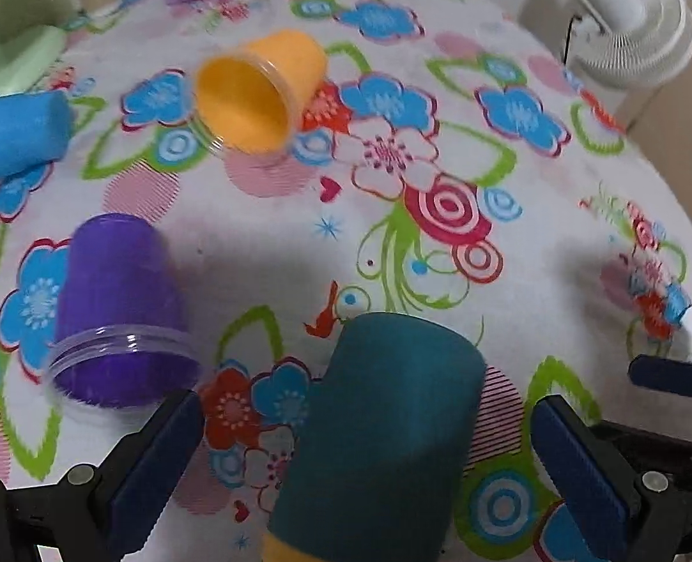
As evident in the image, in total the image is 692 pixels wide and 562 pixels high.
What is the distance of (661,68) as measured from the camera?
1.412ft

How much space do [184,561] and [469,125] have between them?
1.062 ft

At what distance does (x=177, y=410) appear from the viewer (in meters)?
0.10

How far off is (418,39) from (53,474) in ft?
1.41

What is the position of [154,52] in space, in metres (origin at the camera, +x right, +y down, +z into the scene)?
(-0.182, -0.213, 0.291)

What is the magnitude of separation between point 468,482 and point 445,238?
0.13 metres

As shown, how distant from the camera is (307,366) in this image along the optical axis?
7.33 inches

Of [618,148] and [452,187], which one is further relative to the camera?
[618,148]

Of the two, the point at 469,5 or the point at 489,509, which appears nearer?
the point at 489,509

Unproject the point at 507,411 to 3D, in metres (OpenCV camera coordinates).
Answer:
(0.082, 0.067, 0.181)

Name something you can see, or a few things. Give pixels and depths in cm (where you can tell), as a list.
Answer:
- white fan (628, 25): 44.7 cm
- blue cup (16, 135)
- orange cup (257, 96): 23.1 cm
- purple cup (117, 319): 12.1 cm

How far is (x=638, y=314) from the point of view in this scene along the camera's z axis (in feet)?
0.68

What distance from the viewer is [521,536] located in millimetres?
153

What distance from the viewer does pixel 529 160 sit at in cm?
25.3

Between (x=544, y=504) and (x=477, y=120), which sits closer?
(x=544, y=504)

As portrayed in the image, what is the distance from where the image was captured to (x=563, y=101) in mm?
293

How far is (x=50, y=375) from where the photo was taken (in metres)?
0.11

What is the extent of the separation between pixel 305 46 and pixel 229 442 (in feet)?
0.76
